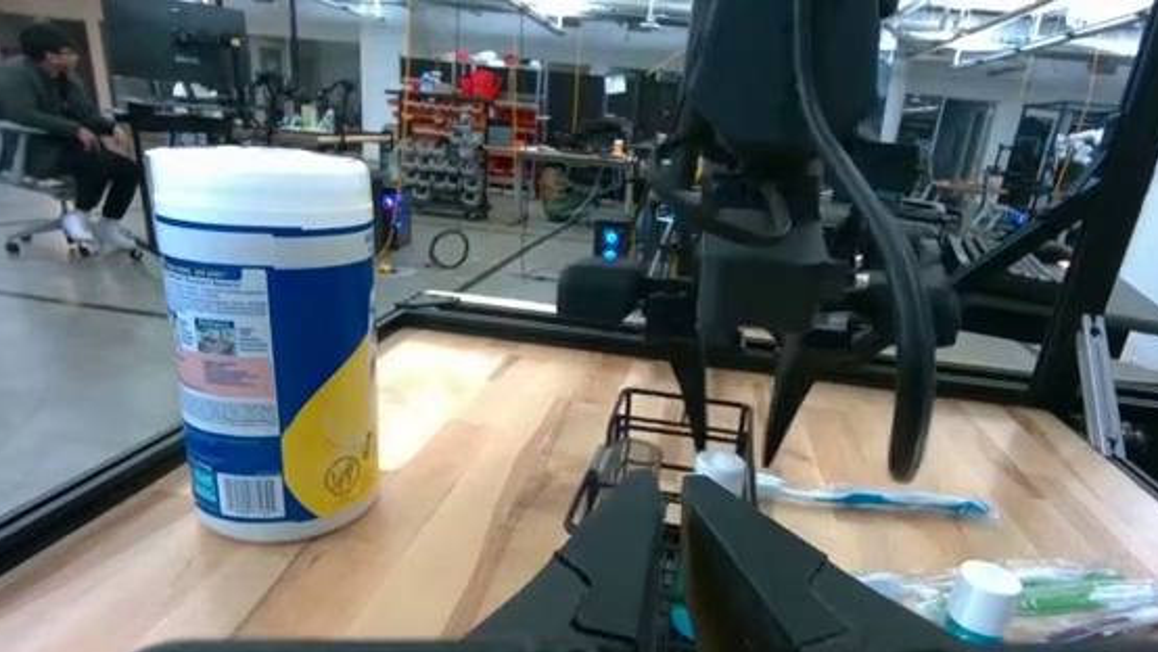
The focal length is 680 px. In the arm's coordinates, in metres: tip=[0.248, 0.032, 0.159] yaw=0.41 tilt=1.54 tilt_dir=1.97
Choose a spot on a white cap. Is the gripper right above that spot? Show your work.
White cap: pixel (985, 594)
Going straight down, the gripper lands: below the picture
Offset right in the picture ≈ 0.196 m
Offset up in the picture ≈ 0.180 m
Picture right, in the arm's axes = (cos(yaw), sin(yaw)) = (cos(0.41), sin(0.41)) = (0.917, 0.399)
Picture up, in the arm's axes = (-sin(yaw), cos(yaw)) = (-0.399, 0.917)
Move = offset right * picture right + offset up * picture up = 0.196 * (0.917, 0.399) + 0.180 * (-0.399, 0.917) = (0.108, 0.243) m
Target = tip + move = (0.248, 0.032) + (0.108, 0.243) = (0.356, 0.275) m
Distance to move = sqrt(0.108^2 + 0.243^2) = 0.266 m
Lined up (within 0.02 m)? 0.266 >= 0.02, so no
